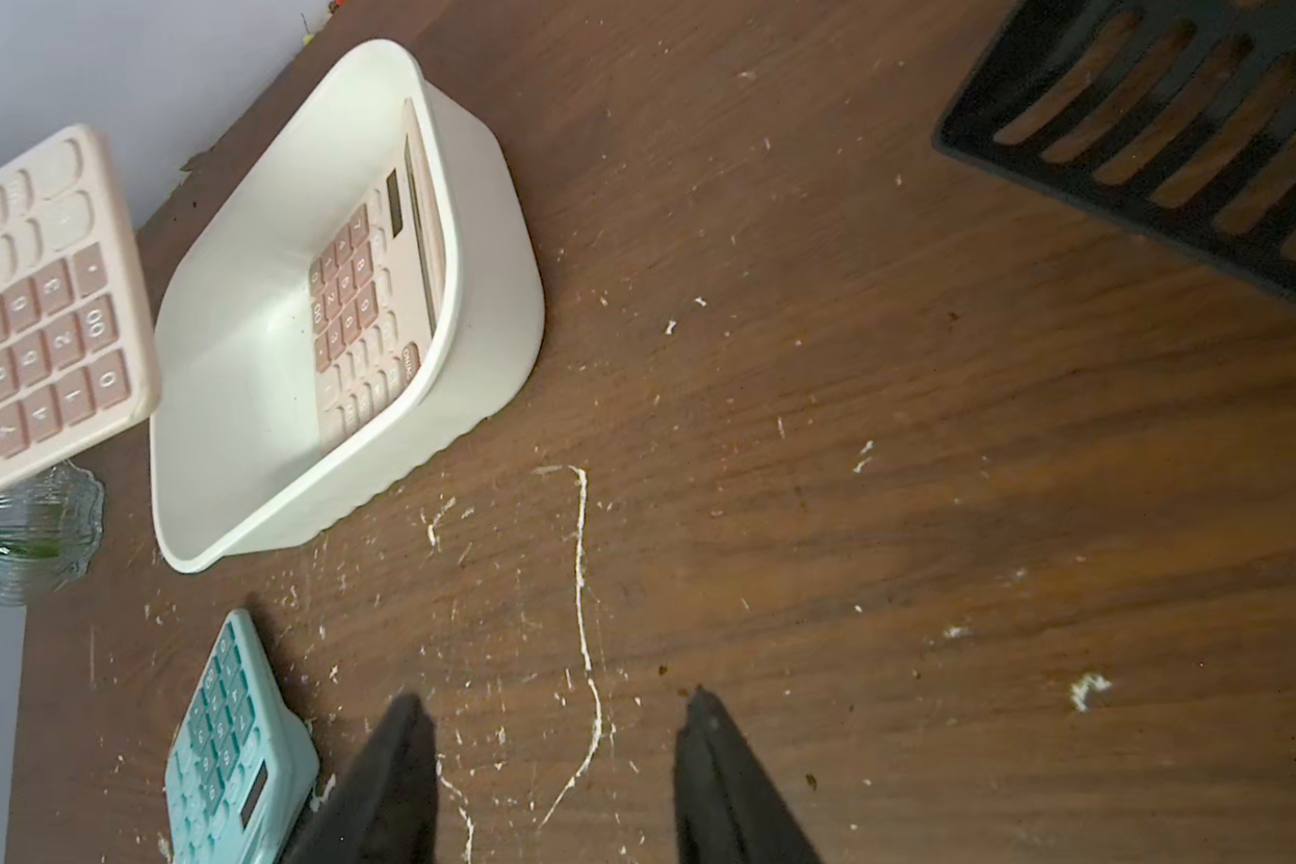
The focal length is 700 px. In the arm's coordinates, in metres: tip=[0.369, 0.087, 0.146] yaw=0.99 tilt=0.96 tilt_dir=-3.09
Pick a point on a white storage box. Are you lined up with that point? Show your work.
White storage box: pixel (219, 408)
Spot straight below the gripper: (870, 639)
Error right in the image ≈ -0.327 m
Error up in the image ≈ 0.089 m
Image right, in the arm's axes = (cos(yaw), sin(yaw)) = (cos(0.99), sin(0.99)) = (0.549, 0.836)
Image up, in the arm's axes = (-sin(yaw), cos(yaw)) = (-0.836, 0.549)
Move = error right × image right + error up × image up = -0.327 × (0.549, 0.836) + 0.089 × (-0.836, 0.549) = (-0.254, -0.225) m
Target = tip + move = (0.369, 0.087) + (-0.254, -0.225) = (0.115, -0.138) m
Length of the move = √((-0.254)² + (-0.225)²) = 0.339 m
Lined up (within 0.02 m)? 0.339 ≥ 0.02, so no
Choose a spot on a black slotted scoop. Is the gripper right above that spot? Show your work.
Black slotted scoop: pixel (1260, 70)
Spot straight below the gripper: (870, 639)
Error right in the image ≈ 0.099 m
Error up in the image ≈ 0.124 m
Image right, in the arm's axes = (cos(yaw), sin(yaw)) = (cos(0.99), sin(0.99)) = (0.549, 0.836)
Image up, in the arm's axes = (-sin(yaw), cos(yaw)) = (-0.836, 0.549)
Move = error right × image right + error up × image up = 0.099 × (0.549, 0.836) + 0.124 × (-0.836, 0.549) = (-0.049, 0.151) m
Target = tip + move = (0.369, 0.087) + (-0.049, 0.151) = (0.320, 0.238) m
Length of the move = √((-0.049)² + 0.151²) = 0.159 m
Lined up (within 0.02 m)? 0.159 ≥ 0.02, so no
